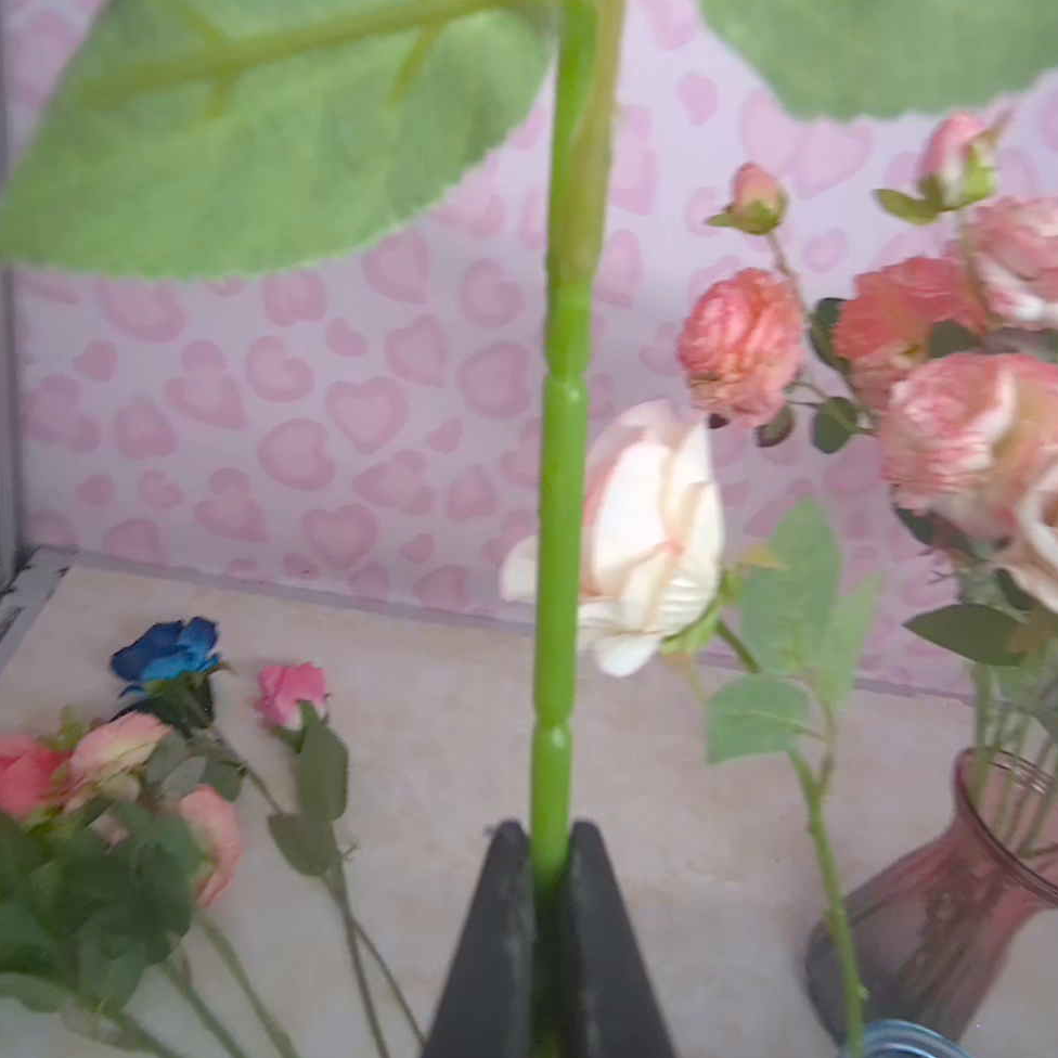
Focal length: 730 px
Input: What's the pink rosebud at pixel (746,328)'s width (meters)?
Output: 0.060
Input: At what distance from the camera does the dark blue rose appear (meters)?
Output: 0.554
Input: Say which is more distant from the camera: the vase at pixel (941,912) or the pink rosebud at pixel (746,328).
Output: vase
